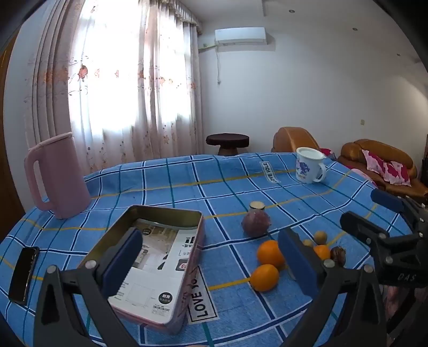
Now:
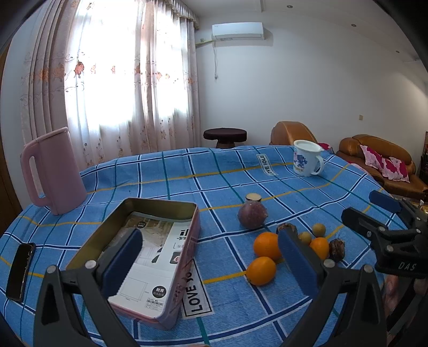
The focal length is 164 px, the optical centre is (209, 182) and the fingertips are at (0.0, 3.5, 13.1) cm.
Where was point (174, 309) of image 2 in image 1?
[180, 315]
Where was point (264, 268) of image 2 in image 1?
[267, 274]
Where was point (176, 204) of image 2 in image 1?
[181, 212]
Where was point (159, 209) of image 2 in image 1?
[164, 217]
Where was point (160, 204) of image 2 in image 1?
[165, 212]
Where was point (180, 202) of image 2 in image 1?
[185, 210]
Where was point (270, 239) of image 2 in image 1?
[274, 247]
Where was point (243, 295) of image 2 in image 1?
[247, 301]
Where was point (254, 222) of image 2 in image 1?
[257, 230]
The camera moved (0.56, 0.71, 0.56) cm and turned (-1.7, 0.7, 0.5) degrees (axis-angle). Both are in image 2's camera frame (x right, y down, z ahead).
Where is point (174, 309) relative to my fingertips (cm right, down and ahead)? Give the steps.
Match in image 1: (180, 315)
Lens distortion: too large to triangulate
Depth ≈ 13.1 cm
Right of the camera ≈ -3.7 cm
Down from the camera ≈ 13.4 cm
From the fingertips = (right, down, depth) − fingertips = (-3.7, 13.4, 13.1) − (0.0, 3.5, 13.1) = (-3.7, 9.9, 0.0) cm
Between the fingers? no
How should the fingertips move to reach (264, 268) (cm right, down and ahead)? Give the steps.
Match in image 1: (267, 274)
Lens distortion: too large to triangulate
Depth ≈ 16.9 cm
Right of the camera ≈ 6.6 cm
Down from the camera ≈ 10.3 cm
From the fingertips = (right, down, depth) − fingertips = (6.6, 10.3, 16.9) − (0.0, 3.5, 13.1) = (6.6, 6.8, 3.8) cm
Between the fingers? no
